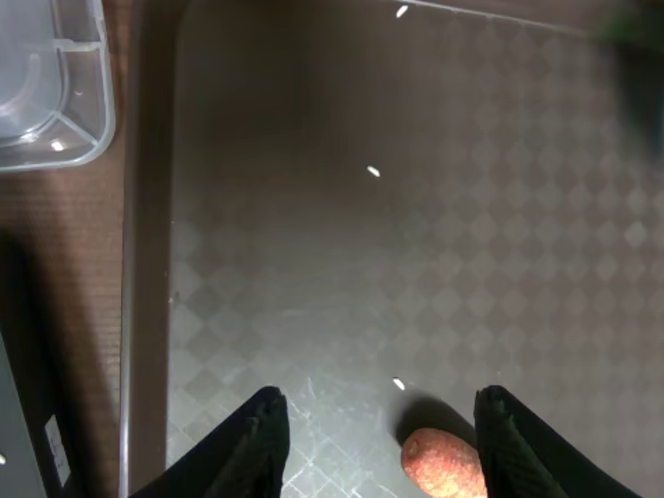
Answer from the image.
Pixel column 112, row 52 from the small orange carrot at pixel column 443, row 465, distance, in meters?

0.219 meters.

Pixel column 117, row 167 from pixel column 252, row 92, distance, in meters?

0.062 meters.

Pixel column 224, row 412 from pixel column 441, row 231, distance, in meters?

0.124 meters.

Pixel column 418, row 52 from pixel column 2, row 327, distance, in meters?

0.190 meters.

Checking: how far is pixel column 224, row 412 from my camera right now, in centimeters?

19.6 centimeters.

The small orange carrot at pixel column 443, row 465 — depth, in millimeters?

192 millimeters.

